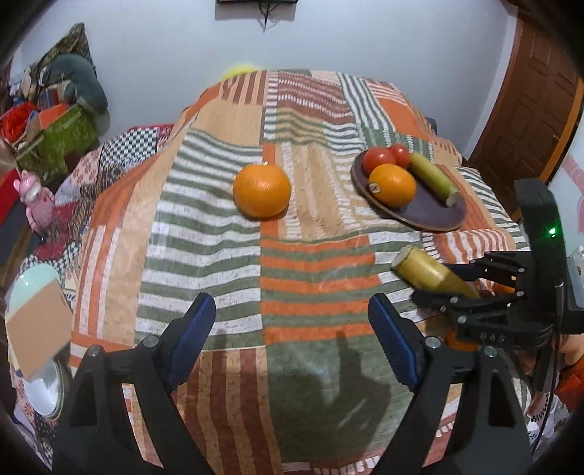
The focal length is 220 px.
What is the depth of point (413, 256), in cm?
19.4
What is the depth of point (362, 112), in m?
0.457
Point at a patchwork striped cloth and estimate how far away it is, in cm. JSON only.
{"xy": [292, 386], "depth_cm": 13.0}
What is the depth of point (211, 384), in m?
0.132
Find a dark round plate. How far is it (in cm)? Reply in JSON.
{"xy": [426, 213], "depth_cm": 27.4}
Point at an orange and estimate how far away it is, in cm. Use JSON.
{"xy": [262, 190], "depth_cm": 23.1}
